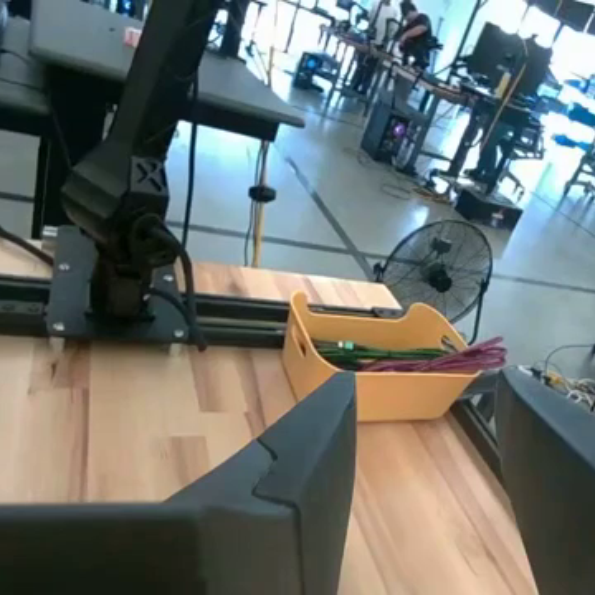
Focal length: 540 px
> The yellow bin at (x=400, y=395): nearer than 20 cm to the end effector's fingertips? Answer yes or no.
No
